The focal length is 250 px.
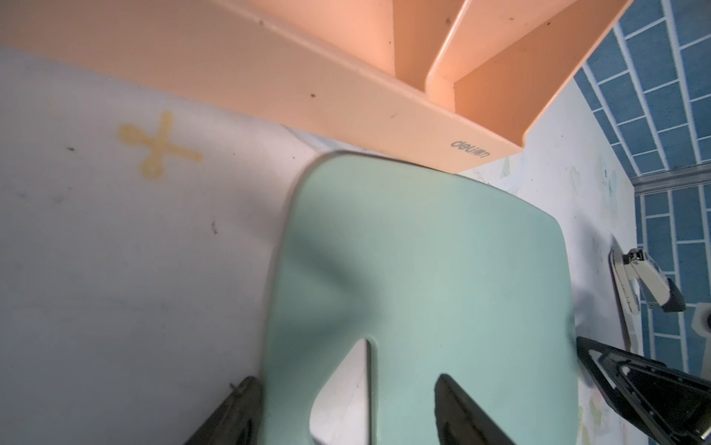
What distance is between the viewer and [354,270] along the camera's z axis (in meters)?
0.121

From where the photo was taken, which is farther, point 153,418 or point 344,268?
point 344,268

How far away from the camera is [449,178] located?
168 millimetres

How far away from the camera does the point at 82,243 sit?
7.2cm

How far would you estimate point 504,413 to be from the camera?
0.183 m

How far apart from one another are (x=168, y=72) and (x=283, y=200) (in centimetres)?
5.1

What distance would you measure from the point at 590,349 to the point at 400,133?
0.321 m

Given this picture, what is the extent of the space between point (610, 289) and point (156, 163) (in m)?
0.579

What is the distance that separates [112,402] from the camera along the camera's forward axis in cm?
7.2

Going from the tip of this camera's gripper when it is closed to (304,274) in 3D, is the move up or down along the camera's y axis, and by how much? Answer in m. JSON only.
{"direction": "up", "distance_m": 0.034}

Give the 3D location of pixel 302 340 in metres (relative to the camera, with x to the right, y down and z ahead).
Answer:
(-0.020, 0.042, 0.104)

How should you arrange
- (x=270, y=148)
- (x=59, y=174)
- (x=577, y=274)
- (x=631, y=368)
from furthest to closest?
(x=577, y=274)
(x=631, y=368)
(x=270, y=148)
(x=59, y=174)

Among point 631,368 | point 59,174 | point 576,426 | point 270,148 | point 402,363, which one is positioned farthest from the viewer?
point 576,426

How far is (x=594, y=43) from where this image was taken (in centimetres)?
11.2

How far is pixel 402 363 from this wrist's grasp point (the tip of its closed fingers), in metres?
0.049

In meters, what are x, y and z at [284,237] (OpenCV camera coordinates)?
(-0.027, 0.002, 0.104)

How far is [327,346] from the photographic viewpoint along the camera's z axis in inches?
4.34

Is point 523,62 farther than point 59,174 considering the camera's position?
Yes

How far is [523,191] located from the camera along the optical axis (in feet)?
0.787

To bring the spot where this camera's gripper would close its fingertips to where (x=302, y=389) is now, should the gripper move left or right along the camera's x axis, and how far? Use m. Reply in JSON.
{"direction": "left", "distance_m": 0.019}

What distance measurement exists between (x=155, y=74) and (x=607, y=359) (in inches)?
15.31

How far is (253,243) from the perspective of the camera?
97 mm

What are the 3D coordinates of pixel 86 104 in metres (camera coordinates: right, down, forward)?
(-0.078, -0.036, 0.074)

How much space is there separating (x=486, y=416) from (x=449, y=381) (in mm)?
17

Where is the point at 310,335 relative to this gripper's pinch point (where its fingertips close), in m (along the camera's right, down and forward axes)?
(-0.017, -0.010, 0.011)

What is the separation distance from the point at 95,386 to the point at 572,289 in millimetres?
407

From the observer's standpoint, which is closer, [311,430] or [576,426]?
[311,430]
